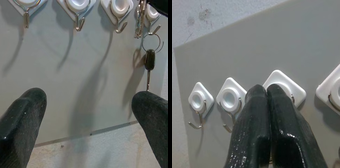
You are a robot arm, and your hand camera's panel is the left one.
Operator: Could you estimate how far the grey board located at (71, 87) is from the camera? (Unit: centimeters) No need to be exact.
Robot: 22 cm
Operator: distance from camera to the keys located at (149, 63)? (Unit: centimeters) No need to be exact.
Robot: 24 cm
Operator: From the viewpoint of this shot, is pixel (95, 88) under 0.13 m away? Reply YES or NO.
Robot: NO
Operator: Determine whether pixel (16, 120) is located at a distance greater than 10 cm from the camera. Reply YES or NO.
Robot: NO
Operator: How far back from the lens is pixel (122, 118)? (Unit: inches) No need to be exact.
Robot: 11 in
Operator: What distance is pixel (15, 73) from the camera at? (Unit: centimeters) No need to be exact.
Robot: 18 cm
